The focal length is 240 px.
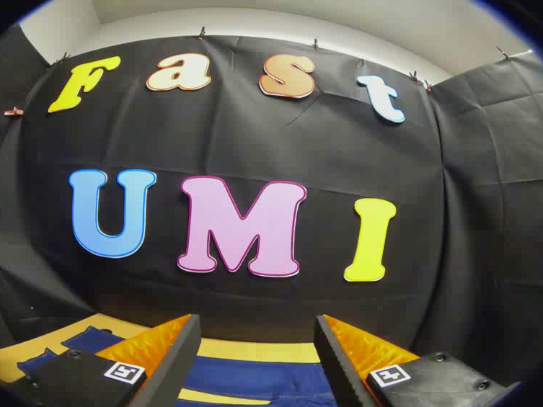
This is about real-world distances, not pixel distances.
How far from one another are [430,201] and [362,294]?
45.0 centimetres

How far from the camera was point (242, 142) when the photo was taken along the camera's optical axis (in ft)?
2.092

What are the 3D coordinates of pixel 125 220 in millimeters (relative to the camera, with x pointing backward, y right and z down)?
(-613, -452, 54)

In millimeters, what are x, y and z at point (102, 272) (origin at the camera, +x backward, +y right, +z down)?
(-597, -569, 257)

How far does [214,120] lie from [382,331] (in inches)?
40.27

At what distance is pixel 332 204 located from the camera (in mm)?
658

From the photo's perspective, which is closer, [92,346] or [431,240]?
[92,346]

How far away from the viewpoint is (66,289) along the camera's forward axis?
552 mm

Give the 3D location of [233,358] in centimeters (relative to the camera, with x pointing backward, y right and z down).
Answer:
(-53.0, -10.5, 51.4)

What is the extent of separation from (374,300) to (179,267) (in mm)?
654

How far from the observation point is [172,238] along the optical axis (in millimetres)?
624

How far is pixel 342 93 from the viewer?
691mm

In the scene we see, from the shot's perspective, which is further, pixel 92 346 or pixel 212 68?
pixel 212 68

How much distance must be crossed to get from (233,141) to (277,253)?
384 millimetres

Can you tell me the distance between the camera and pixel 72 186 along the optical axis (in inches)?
22.22

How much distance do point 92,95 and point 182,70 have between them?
1.194 ft

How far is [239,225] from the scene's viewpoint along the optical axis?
624 mm

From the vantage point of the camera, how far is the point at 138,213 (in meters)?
0.616

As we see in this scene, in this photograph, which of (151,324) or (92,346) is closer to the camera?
(92,346)

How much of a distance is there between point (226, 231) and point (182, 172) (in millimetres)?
235

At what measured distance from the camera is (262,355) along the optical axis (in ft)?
1.853
